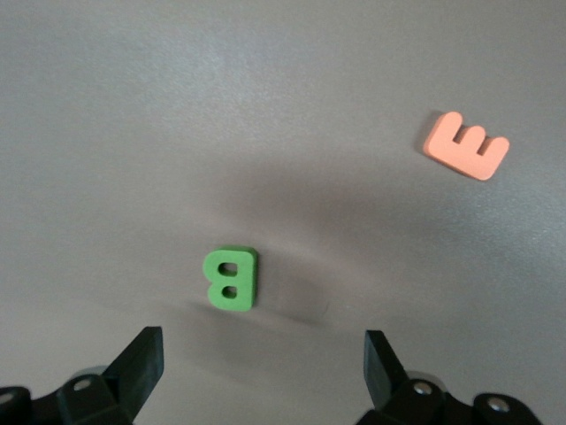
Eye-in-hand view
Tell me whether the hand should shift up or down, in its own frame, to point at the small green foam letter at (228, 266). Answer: up
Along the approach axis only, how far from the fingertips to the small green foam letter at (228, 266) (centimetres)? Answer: 1.1 cm
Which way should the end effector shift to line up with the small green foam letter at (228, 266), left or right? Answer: left
